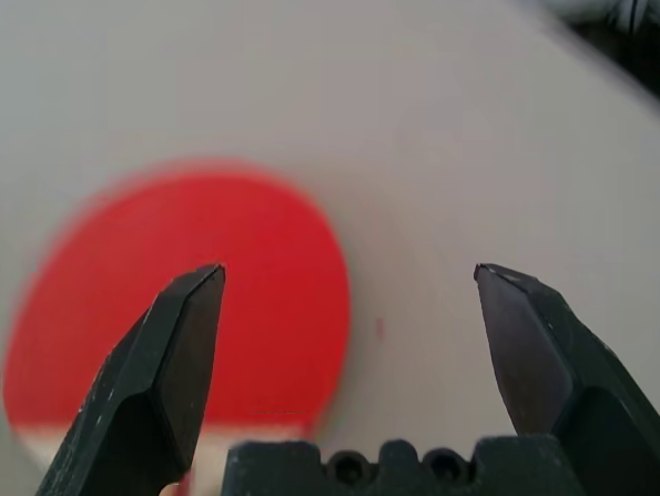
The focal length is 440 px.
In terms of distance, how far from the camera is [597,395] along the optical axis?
7.5cm

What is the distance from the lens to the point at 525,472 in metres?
0.058

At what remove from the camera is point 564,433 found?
0.081 metres

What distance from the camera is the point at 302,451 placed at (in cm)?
6.1

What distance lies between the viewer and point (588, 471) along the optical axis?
0.255 feet

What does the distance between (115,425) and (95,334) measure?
15.3 cm

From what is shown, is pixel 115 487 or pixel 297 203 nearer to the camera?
pixel 115 487

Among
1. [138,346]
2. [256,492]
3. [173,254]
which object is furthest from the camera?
[173,254]

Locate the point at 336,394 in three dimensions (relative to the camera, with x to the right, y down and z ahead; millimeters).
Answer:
(3, 65, 192)

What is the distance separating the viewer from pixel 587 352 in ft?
0.266

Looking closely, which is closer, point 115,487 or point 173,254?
point 115,487

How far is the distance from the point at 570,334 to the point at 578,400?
1.4 centimetres

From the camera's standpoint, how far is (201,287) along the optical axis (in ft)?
0.329

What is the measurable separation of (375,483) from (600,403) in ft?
0.145

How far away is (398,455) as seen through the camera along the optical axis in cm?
6.0

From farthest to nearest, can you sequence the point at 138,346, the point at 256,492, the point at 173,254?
1. the point at 173,254
2. the point at 138,346
3. the point at 256,492

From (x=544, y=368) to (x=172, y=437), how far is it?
0.072 meters

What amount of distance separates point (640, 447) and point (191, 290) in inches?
3.44

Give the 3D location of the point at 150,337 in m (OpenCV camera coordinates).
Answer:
(-0.035, 0.018, 0.084)

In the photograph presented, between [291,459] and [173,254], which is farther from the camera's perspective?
[173,254]

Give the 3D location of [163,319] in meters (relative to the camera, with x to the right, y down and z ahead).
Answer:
(-0.034, 0.015, 0.088)

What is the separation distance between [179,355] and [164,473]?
2.3 cm

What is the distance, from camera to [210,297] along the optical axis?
0.106 meters
